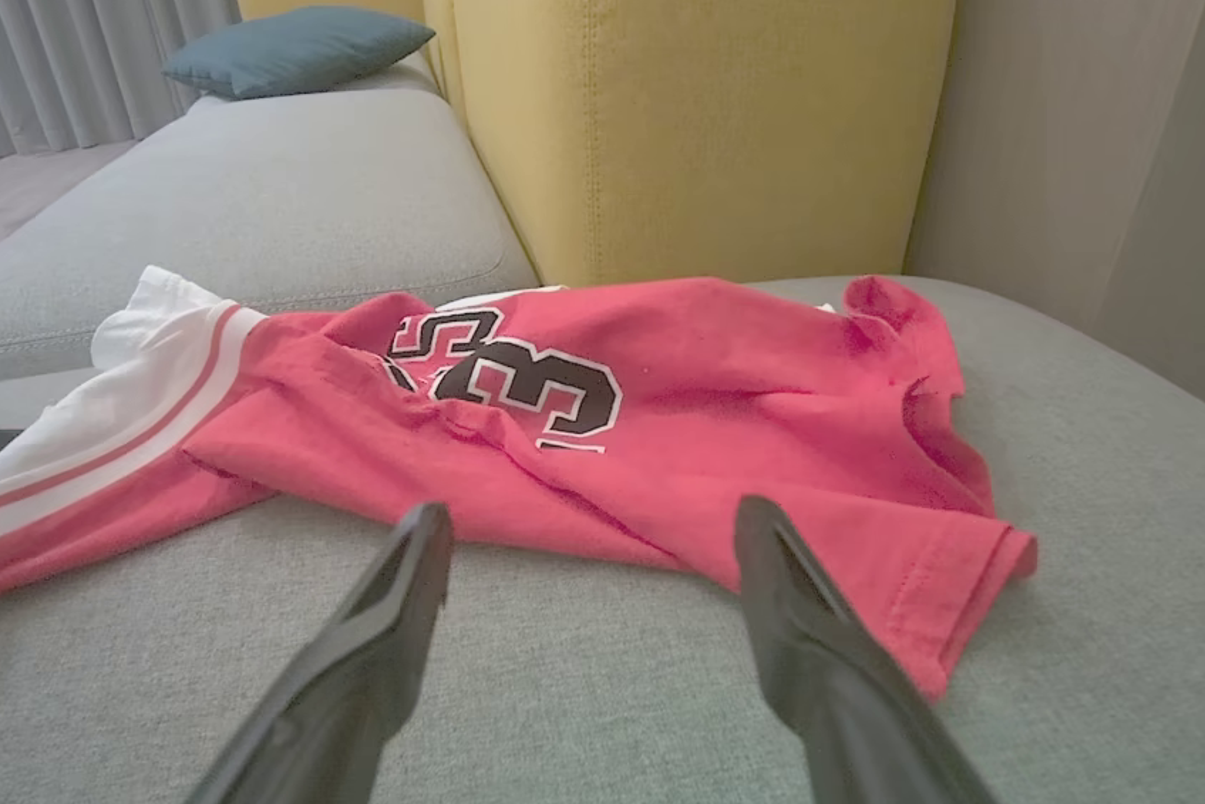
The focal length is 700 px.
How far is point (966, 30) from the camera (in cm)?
52.4
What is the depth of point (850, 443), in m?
0.260
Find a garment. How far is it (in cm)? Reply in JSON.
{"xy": [639, 423], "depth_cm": 29.4}
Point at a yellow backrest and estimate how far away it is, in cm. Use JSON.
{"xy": [697, 81], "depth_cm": 49.0}
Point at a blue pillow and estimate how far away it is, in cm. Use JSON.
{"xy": [298, 46], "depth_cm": 144.4}
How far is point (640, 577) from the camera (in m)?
0.232
